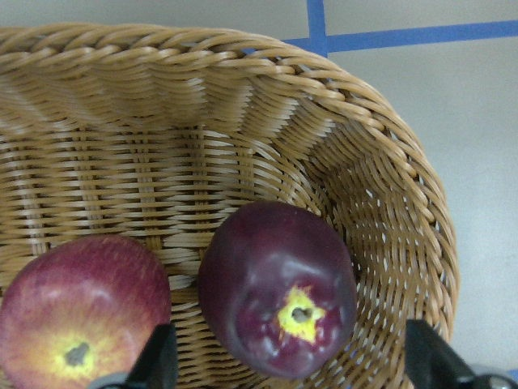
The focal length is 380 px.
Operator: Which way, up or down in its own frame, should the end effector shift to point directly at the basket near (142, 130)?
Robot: up
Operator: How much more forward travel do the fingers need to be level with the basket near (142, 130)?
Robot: 6.9 cm
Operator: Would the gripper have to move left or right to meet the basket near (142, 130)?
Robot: left
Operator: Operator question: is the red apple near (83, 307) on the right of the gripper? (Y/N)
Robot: N
